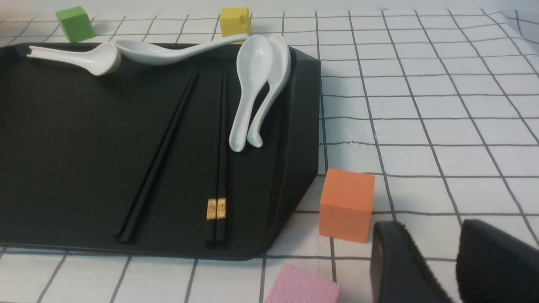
**Quick question, how long is the orange cube?**
around 0.049 meters

**The orange cube less wide than 0.02 meters?**
no

**Depth to the orange cube, please.**
around 0.254 meters

